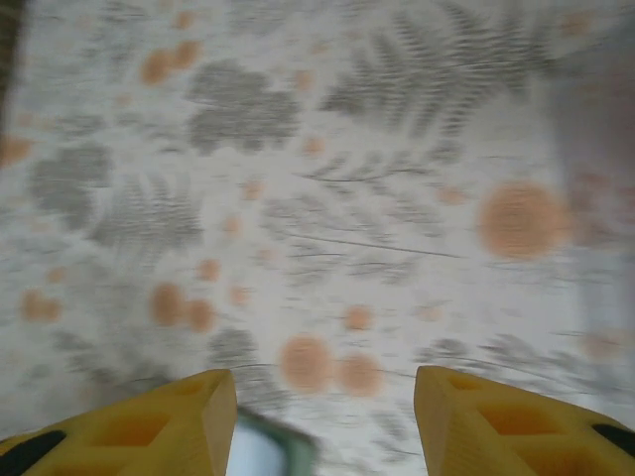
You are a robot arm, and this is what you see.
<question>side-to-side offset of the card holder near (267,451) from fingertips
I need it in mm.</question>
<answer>The side-to-side move that centers the gripper on the card holder near (267,451) is 40 millimetres left.</answer>
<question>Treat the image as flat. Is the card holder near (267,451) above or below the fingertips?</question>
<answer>In the image, the card holder near (267,451) is below the fingertips.</answer>
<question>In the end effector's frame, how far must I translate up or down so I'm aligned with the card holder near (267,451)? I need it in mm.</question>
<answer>The up/down offset of the card holder near (267,451) from the tool axis, in the gripper's frame, is 193 millimetres down.</answer>
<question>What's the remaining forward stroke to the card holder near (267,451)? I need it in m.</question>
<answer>Moving straight along its axis, the tool tip reaches the level of the card holder near (267,451) after 0.122 metres.</answer>
